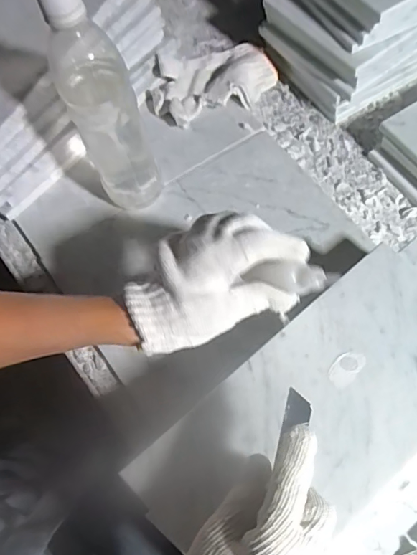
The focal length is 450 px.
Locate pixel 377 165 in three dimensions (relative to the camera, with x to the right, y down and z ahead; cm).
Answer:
(20.6, -12.8, 56.3)

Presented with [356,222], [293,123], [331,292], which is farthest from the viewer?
[293,123]

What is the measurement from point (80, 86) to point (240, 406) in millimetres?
330

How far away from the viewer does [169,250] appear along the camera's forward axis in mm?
366

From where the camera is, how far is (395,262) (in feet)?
1.32

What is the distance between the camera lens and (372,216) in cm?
53.1

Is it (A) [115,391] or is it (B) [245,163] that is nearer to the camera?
(A) [115,391]

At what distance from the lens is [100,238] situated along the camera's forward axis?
54.5cm

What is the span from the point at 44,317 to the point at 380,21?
17.58 inches

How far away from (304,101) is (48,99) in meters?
0.30

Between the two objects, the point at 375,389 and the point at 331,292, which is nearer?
the point at 375,389

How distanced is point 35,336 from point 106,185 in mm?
234

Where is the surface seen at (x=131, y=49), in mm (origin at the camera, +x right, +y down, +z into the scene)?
(-83, -256, 632)

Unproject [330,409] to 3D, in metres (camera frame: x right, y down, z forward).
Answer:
(0.097, 0.105, 0.336)

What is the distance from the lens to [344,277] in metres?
0.40

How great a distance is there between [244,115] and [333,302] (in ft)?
1.04

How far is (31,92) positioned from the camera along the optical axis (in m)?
0.53

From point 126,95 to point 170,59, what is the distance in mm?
205

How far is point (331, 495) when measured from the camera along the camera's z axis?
29.5 centimetres

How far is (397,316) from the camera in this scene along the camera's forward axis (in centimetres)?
37.3

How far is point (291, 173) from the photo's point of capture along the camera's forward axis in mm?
563

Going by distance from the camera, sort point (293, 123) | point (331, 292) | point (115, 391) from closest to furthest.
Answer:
1. point (331, 292)
2. point (115, 391)
3. point (293, 123)

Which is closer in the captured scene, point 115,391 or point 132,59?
point 115,391
